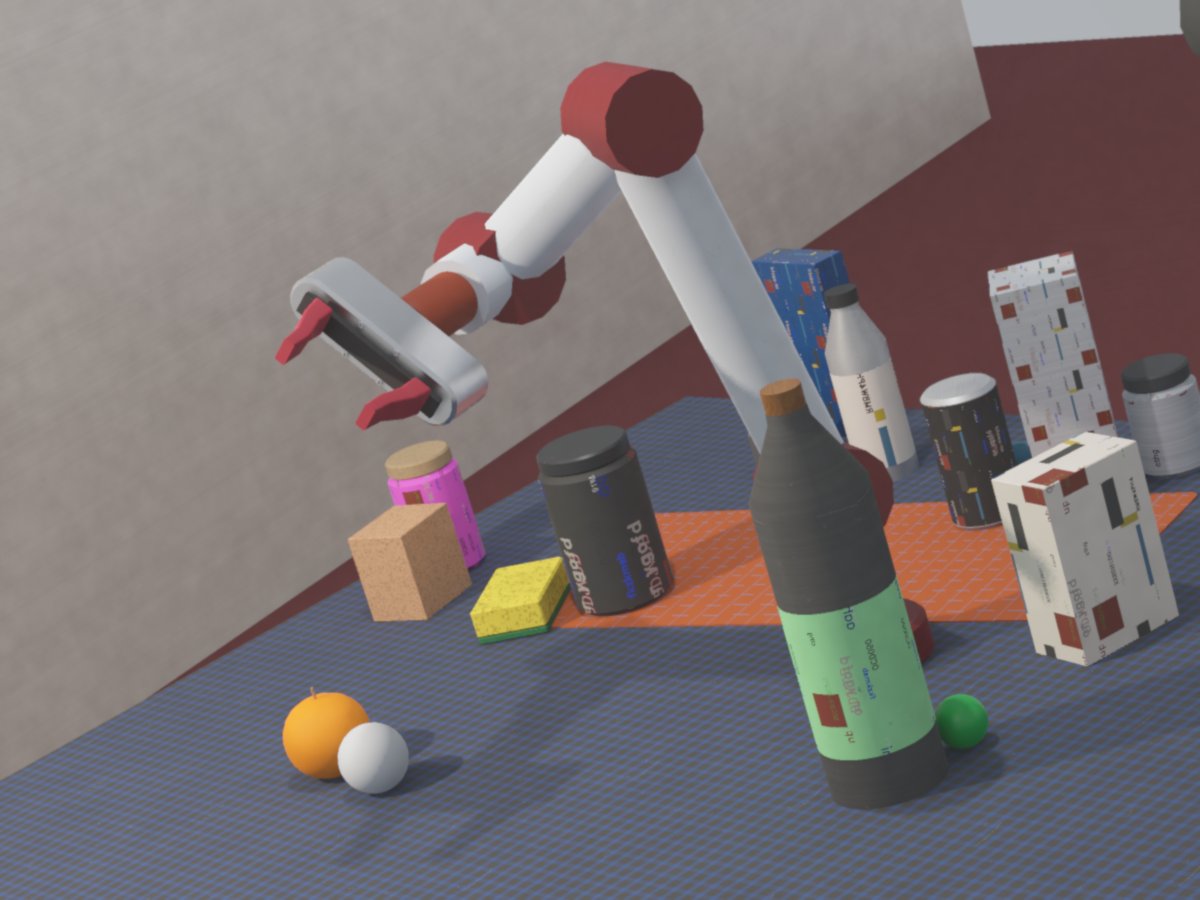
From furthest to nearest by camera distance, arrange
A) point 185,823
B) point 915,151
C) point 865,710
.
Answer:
1. point 915,151
2. point 185,823
3. point 865,710

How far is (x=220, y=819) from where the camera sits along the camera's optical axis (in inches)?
103.93

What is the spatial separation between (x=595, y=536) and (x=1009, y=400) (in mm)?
3151

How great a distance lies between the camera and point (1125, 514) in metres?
2.440

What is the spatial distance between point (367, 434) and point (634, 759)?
3638 millimetres

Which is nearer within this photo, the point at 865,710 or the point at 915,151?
the point at 865,710

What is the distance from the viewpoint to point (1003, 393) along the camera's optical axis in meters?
5.898

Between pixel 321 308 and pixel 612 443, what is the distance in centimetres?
46.9

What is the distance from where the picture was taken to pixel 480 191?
6394 millimetres

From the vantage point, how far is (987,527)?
2.765 metres

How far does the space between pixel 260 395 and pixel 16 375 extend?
0.582 metres

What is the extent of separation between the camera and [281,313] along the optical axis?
19.495ft

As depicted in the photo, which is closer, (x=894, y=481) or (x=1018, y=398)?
(x=1018, y=398)

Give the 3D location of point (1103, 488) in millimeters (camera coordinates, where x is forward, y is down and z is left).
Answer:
(2426, 29, -379)

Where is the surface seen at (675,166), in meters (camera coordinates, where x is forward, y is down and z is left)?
(2.375, -0.209, -0.056)

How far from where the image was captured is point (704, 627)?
274.0cm

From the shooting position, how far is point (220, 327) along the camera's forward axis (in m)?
5.818
